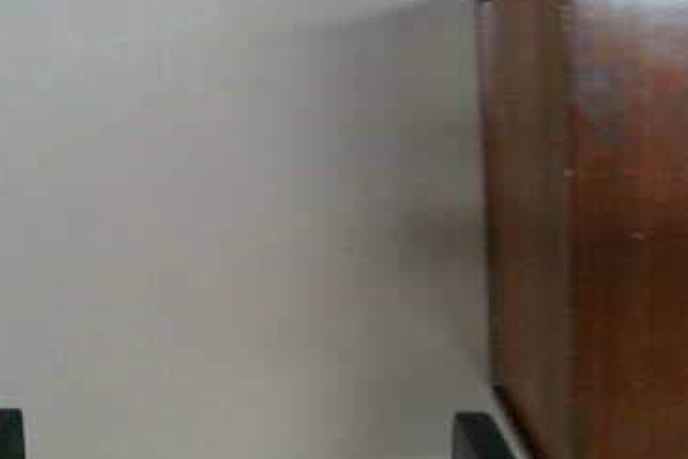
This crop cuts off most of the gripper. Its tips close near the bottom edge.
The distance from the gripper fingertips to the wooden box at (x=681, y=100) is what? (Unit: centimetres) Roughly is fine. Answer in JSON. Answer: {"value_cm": 33}
